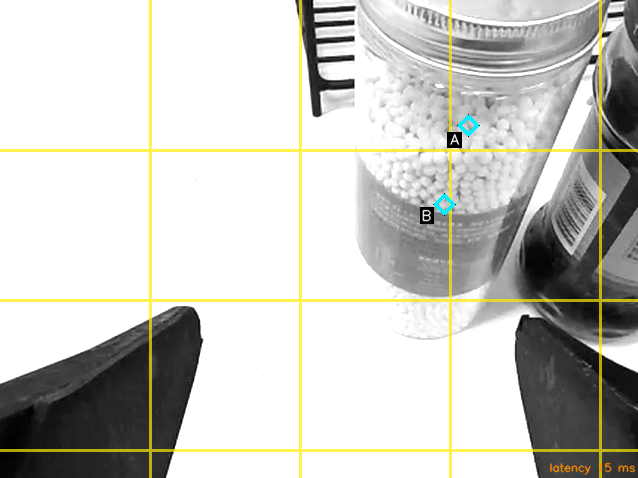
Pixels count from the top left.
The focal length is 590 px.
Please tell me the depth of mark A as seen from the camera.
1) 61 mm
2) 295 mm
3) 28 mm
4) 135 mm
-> 4
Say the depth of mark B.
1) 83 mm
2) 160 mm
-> 2
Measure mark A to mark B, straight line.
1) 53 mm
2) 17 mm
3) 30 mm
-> 3
